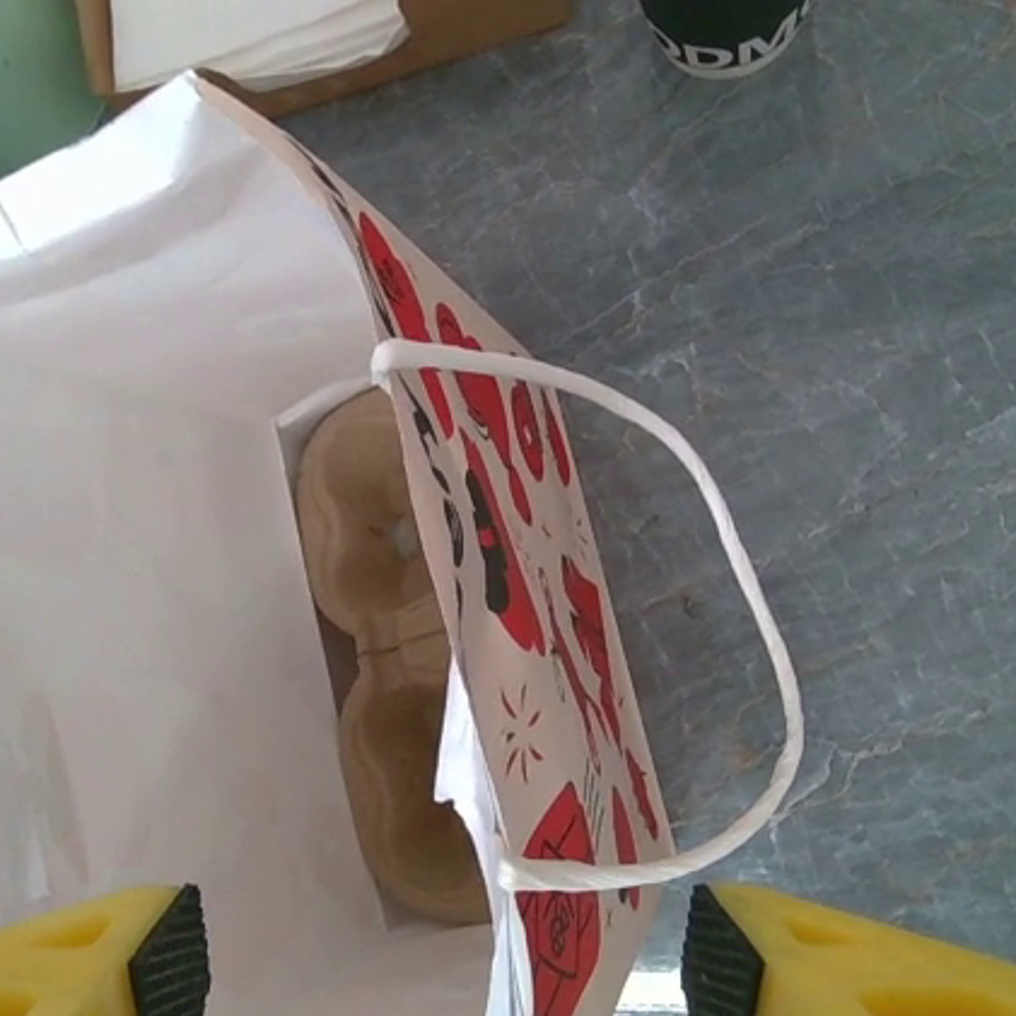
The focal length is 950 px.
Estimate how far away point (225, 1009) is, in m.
0.270
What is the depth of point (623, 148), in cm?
39.9
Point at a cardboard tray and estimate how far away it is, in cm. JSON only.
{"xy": [382, 698], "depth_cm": 37.7}
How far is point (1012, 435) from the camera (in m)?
0.351
